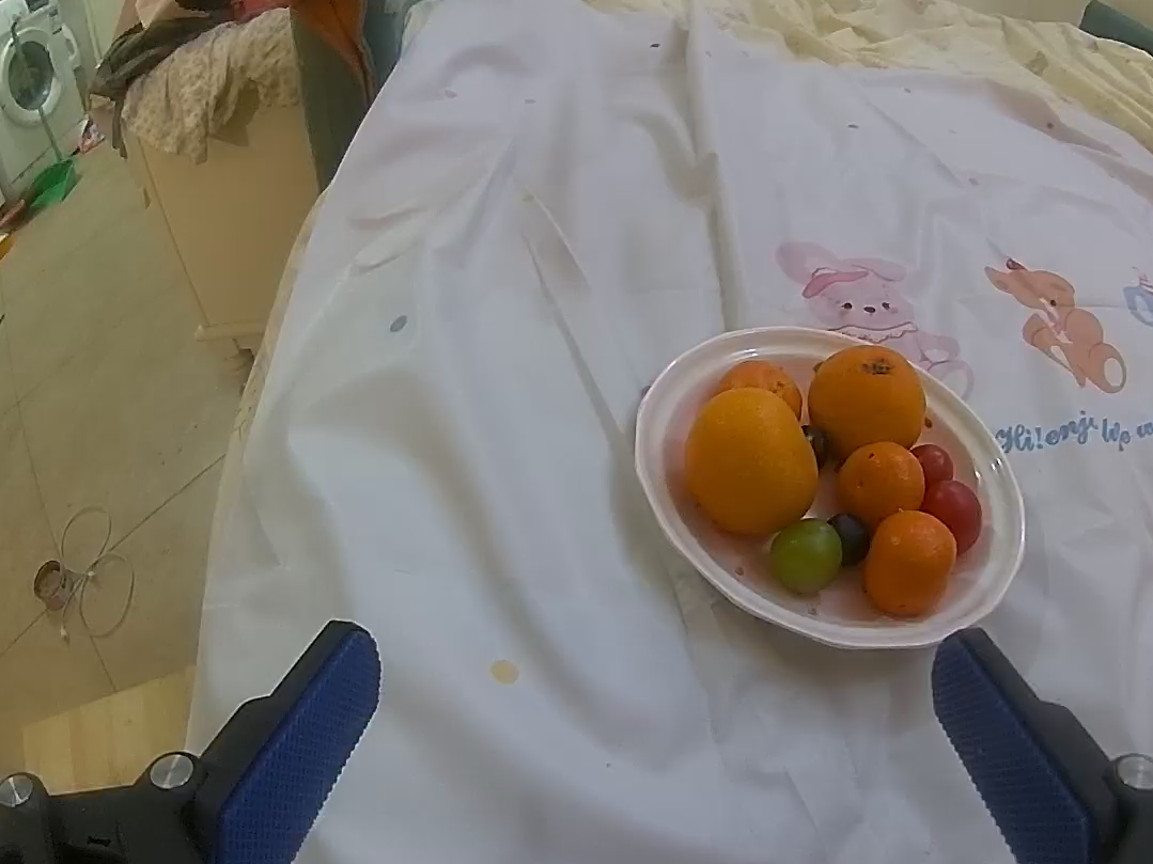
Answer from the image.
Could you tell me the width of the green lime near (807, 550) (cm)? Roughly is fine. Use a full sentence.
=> To grasp the green lime near (807, 550), the gripper must open about 3 centimeters.
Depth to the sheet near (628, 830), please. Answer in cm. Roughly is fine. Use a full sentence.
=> Relative to the camera, the sheet near (628, 830) sits at a depth of 19 centimeters.
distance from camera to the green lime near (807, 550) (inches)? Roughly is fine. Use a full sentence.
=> From the lens, the green lime near (807, 550) is about 10 inches away.
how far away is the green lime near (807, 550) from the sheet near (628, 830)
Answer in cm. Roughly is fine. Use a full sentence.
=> From the sheet near (628, 830) to the green lime near (807, 550) it is 13 centimeters.
